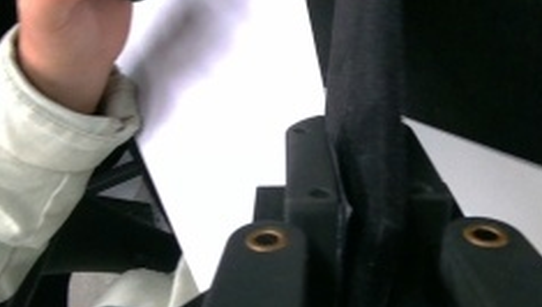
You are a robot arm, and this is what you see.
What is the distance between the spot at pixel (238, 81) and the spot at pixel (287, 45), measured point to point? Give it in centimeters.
~4.3 centimeters
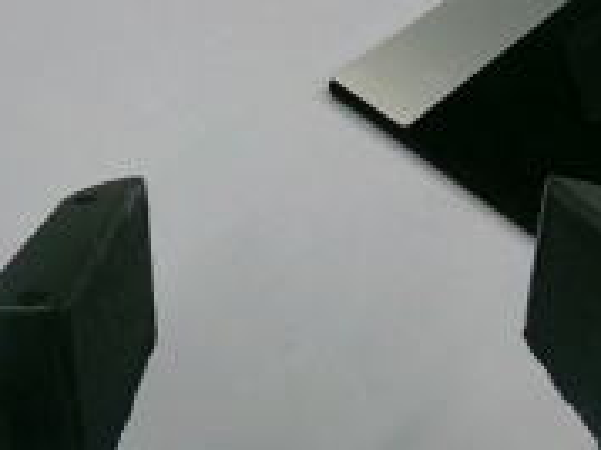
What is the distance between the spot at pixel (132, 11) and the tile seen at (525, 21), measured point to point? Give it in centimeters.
~12.9 centimeters
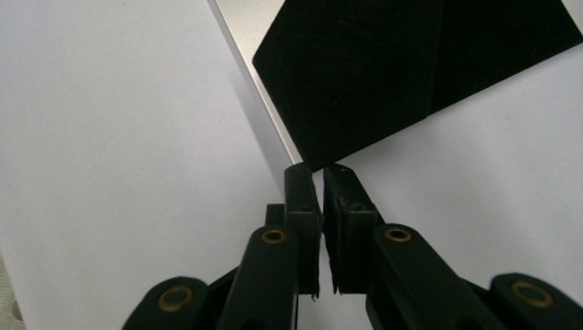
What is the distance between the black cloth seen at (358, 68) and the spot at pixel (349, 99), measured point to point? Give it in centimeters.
~1.4 centimeters
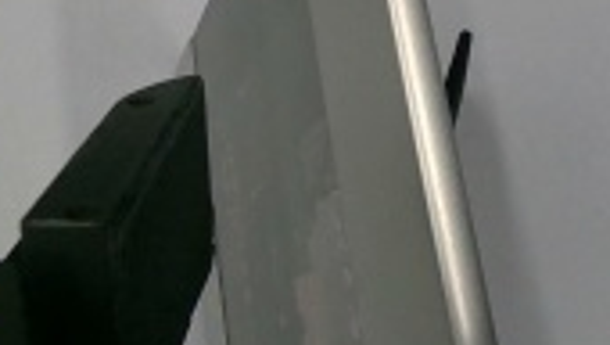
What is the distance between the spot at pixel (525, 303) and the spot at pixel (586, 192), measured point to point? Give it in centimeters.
~4.4 centimeters
